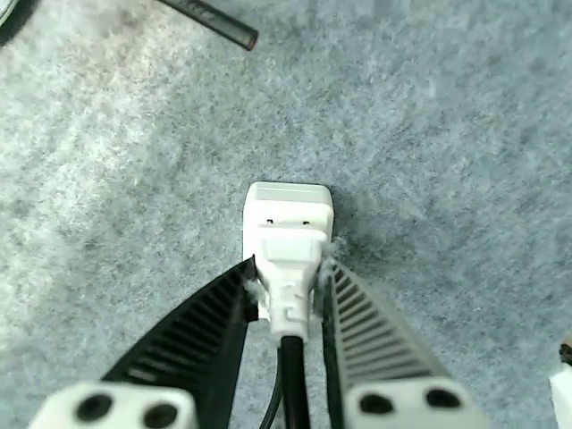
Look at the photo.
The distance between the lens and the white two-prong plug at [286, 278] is 11.8 cm.
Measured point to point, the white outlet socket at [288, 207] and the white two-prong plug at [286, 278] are 2.5 cm apart.
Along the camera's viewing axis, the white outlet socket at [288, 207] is 13.1 cm out.
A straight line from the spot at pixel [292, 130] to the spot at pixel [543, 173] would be 8.8 cm long.
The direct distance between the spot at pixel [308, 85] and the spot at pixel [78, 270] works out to 11.5 cm.
